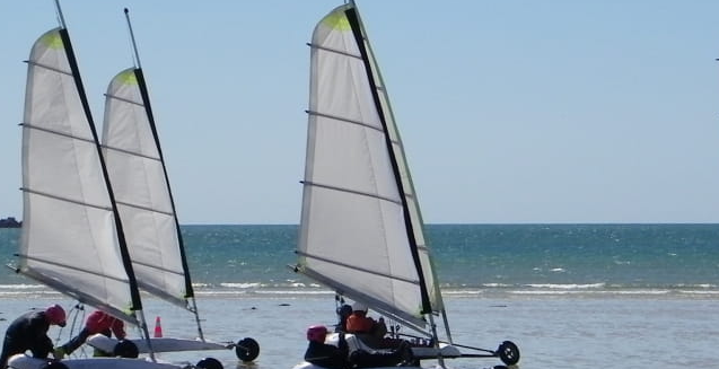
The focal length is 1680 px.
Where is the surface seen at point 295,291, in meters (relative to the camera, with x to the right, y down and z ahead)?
(-2.40, 4.04, 63.56)

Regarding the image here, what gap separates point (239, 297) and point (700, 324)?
21110 millimetres

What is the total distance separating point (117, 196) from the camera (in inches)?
1277

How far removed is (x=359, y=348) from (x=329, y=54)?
159 inches

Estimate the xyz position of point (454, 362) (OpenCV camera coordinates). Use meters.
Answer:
(1.69, 3.18, 29.86)

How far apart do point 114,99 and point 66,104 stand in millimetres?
7535

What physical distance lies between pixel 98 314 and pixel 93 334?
0.34 metres

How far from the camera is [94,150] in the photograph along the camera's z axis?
2576cm

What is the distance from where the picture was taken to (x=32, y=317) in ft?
79.3

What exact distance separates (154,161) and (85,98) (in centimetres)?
720

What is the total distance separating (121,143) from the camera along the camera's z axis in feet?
107

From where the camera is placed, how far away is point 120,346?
27.0 metres

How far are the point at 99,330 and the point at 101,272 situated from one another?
6.85 ft

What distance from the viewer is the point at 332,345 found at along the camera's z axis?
22.5 meters

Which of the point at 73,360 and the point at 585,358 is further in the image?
the point at 585,358

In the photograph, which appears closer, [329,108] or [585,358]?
[329,108]

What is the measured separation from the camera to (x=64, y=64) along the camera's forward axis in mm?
25623

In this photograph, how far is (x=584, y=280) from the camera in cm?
7502

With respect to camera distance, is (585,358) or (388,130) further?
(585,358)

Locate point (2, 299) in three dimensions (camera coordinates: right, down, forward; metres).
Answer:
(-11.37, 3.69, 54.86)

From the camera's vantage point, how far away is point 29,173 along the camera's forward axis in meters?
25.9
